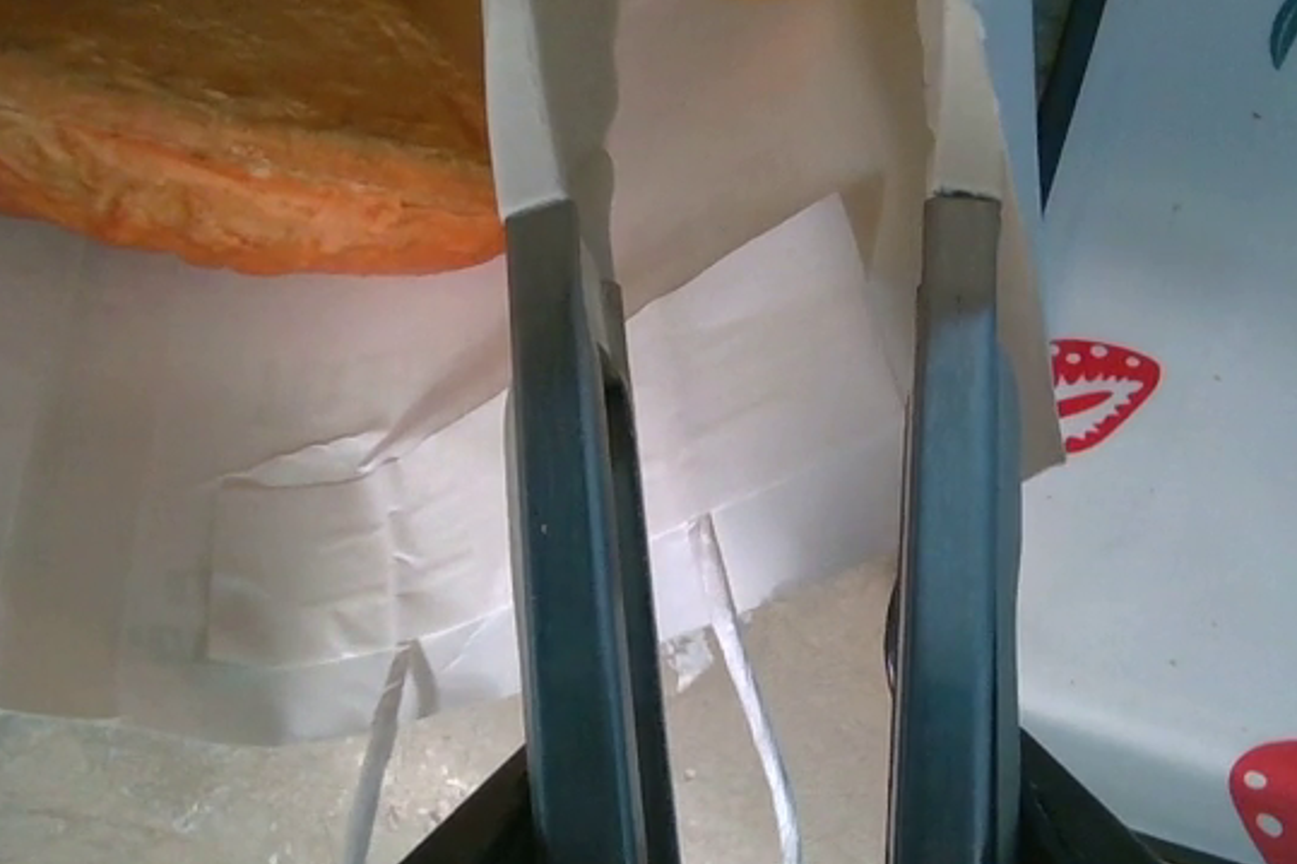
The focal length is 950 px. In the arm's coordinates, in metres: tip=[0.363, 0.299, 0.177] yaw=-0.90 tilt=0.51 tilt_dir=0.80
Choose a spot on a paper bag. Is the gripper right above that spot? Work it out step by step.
Paper bag: pixel (306, 504)
Going straight down, the gripper lands at: (825, 582)
Gap right in the image ≈ -0.101 m
Gap up in the image ≈ 0.025 m
Image right, in the arm's axes = (cos(yaw), sin(yaw)) = (cos(-0.90), sin(-0.90)) = (0.622, -0.783)
Image up, in the arm's axes = (-sin(yaw), cos(yaw)) = (0.783, 0.622)
Move = gap right × image right + gap up × image up = -0.101 × (0.622, -0.783) + 0.025 × (0.783, 0.622) = (-0.043, 0.095) m
New position = tip + move = (0.363, 0.299) + (-0.043, 0.095) = (0.320, 0.394) m
Length of the move = √((-0.043)² + 0.095²) = 0.104 m
Lined up (within 0.02 m)? 0.104 ≥ 0.02, so no
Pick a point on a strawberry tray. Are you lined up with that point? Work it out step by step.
Strawberry tray: pixel (1293, 362)
Going straight down, the gripper lands at: (825, 582)
Gap right in the image ≈ 0.124 m
Gap up in the image ≈ 0.058 m
Image right, in the arm's axes = (cos(yaw), sin(yaw)) = (cos(-0.90), sin(-0.90)) = (0.622, -0.783)
Image up, in the arm's axes = (-sin(yaw), cos(yaw)) = (0.783, 0.622)
Move = gap right × image right + gap up × image up = 0.124 × (0.622, -0.783) + 0.058 × (0.783, 0.622) = (0.123, -0.061) m
New position = tip + move = (0.363, 0.299) + (0.123, -0.061) = (0.486, 0.238) m
Length of the move = √(0.123² + (-0.061)²) = 0.137 m
Lined up (within 0.02 m)? 0.137 ≥ 0.02, so no
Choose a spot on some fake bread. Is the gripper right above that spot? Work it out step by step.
Fake bread: pixel (212, 121)
Going straight down, the gripper lands at: (825, 582)
Gap right in the image ≈ -0.103 m
Gap up in the image ≈ 0.094 m
Image right, in the arm's axes = (cos(yaw), sin(yaw)) = (cos(-0.90), sin(-0.90)) = (0.622, -0.783)
Image up, in the arm's axes = (-sin(yaw), cos(yaw)) = (0.783, 0.622)
Move = gap right × image right + gap up × image up = -0.103 × (0.622, -0.783) + 0.094 × (0.783, 0.622) = (0.010, 0.139) m
New position = tip + move = (0.363, 0.299) + (0.010, 0.139) = (0.373, 0.438) m
Length of the move = √(0.010² + 0.139²) = 0.139 m
Lined up (within 0.02 m)? 0.139 ≥ 0.02, so no
